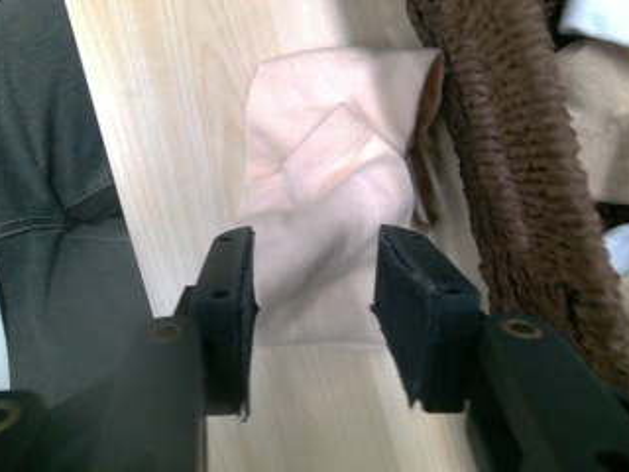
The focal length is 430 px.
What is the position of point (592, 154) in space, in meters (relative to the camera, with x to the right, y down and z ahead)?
(0.120, -0.035, 0.195)

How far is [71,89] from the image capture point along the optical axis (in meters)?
0.311

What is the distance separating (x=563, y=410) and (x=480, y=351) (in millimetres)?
18

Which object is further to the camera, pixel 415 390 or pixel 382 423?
pixel 382 423

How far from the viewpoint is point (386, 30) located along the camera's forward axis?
20.9cm

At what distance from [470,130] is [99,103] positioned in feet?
0.619

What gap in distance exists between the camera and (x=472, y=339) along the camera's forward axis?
0.077m

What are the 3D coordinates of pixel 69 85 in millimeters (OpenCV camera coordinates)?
(-187, -115, 310)

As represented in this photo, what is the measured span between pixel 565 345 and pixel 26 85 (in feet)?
1.218

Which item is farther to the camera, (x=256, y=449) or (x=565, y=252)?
(x=256, y=449)

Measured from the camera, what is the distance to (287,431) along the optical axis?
0.227 metres

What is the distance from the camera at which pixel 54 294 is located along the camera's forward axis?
324 mm

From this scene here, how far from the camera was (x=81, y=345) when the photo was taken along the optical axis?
319 mm

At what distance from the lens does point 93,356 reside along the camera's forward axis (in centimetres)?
32.0

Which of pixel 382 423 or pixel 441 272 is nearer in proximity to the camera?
pixel 441 272

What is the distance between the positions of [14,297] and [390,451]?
11.68 inches

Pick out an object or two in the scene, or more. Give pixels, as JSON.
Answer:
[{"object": "cloth", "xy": [325, 227]}]

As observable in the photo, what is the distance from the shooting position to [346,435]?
22.4 cm
